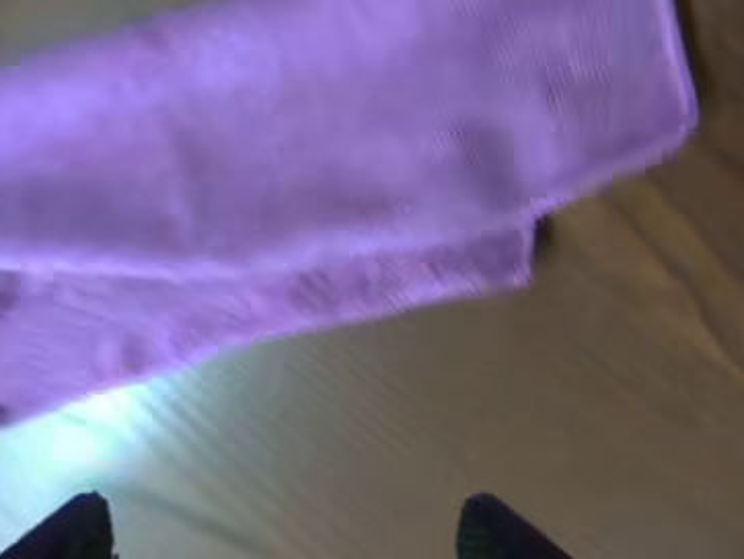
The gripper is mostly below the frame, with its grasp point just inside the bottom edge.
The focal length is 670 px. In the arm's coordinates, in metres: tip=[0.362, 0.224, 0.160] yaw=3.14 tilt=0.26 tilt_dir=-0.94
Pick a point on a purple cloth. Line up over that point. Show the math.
Purple cloth: pixel (272, 167)
Spot straight below the gripper: (347, 298)
Gap right in the image ≈ -0.029 m
Gap up in the image ≈ 0.049 m
Image right, in the arm's axes = (cos(yaw), sin(yaw)) = (cos(3.14), sin(3.14)) = (-1.000, 0.002)
Image up, in the arm's axes = (-sin(yaw), cos(yaw)) = (-0.002, -1.000)
Move = gap right · image right + gap up · image up = -0.029 · (-1.000, 0.002) + 0.049 · (-0.002, -1.000) = (0.029, -0.049) m
New position = tip + move = (0.362, 0.224) + (0.029, -0.049) = (0.391, 0.175) m
Length of the move = √(0.029² + (-0.049)²) = 0.057 m
Lined up already (within 0.02 m)? 0.057 ≥ 0.02, so no
